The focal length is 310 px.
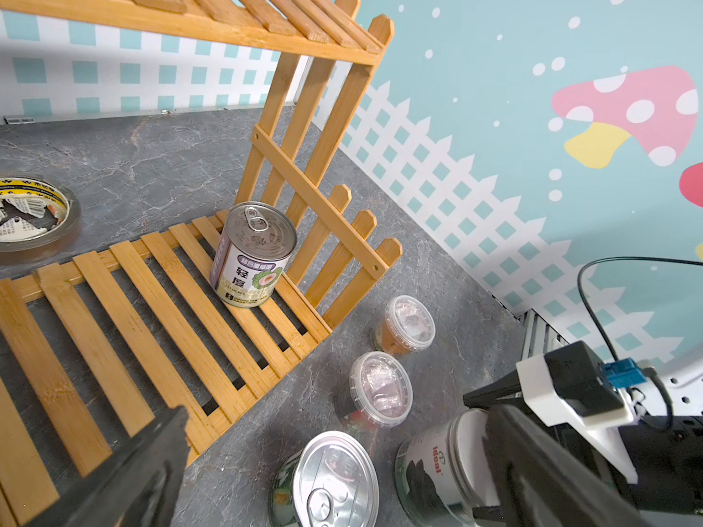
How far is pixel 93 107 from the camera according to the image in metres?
0.44

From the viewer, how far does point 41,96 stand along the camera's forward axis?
0.38 meters

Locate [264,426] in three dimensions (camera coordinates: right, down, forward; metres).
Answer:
(-0.086, 0.148, 0.302)

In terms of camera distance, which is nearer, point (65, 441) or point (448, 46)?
point (65, 441)

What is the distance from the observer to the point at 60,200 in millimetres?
310

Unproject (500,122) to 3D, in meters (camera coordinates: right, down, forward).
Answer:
(0.285, -0.256, 0.610)

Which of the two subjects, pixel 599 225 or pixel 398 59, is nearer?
pixel 599 225

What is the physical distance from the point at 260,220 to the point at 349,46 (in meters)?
0.17

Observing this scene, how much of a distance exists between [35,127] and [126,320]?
0.29 metres

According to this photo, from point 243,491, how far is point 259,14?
1.065ft

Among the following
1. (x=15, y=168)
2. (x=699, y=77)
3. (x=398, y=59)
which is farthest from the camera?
(x=398, y=59)

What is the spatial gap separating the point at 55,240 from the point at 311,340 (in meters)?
0.28

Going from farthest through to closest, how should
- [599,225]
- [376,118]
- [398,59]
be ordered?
[376,118] > [398,59] > [599,225]

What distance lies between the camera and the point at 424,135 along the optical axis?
0.69m

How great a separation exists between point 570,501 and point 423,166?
711 mm

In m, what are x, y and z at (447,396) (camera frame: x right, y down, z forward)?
(0.131, 0.172, 0.446)

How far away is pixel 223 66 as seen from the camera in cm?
57.0

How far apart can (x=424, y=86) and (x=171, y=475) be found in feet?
2.39

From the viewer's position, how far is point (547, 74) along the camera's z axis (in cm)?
54.9

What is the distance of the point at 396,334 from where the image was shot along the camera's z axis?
1.263 feet

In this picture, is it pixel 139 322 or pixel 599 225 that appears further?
pixel 599 225

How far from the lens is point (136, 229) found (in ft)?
1.15

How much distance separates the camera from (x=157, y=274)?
12.96 inches
